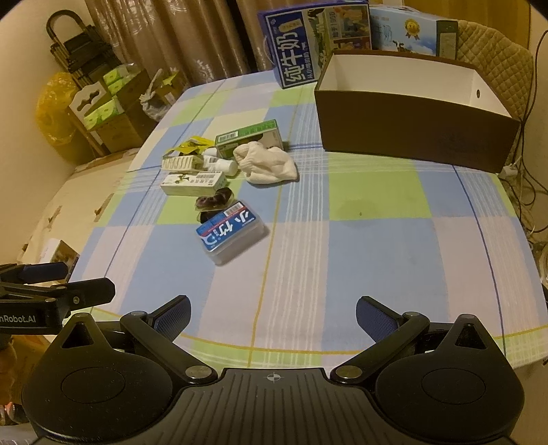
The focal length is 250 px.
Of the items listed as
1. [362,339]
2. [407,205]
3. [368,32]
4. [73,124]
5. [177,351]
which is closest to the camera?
[177,351]

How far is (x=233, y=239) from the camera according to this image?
334 mm

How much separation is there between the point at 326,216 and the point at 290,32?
494 mm

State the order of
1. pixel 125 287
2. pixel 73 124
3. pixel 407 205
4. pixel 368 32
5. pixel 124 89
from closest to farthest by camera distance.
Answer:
pixel 407 205, pixel 125 287, pixel 368 32, pixel 124 89, pixel 73 124

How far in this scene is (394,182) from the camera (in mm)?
361

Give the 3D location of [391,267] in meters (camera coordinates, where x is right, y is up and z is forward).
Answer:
(0.143, -0.036, 0.286)

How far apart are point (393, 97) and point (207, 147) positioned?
36.1 cm

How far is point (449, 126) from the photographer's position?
296 mm

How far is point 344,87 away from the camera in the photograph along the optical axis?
0.532 metres

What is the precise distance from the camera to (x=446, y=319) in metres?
0.230

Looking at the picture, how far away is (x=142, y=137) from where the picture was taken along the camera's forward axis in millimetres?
1229

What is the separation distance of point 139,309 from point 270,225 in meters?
0.231

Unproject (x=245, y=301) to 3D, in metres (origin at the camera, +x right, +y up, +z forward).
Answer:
(-0.034, -0.078, 0.305)

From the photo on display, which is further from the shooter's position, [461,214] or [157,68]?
[157,68]

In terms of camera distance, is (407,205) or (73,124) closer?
(407,205)

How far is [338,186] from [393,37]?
0.515m

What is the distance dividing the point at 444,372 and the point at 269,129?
433 millimetres

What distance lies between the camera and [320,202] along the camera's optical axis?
1.218 feet

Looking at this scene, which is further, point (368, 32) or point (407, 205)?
point (368, 32)

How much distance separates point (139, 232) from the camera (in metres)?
0.425

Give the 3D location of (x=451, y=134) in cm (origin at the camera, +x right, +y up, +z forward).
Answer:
(27.8, 16.1, 30.6)

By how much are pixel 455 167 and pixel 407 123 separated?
122 millimetres

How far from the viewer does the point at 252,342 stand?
0.893 feet
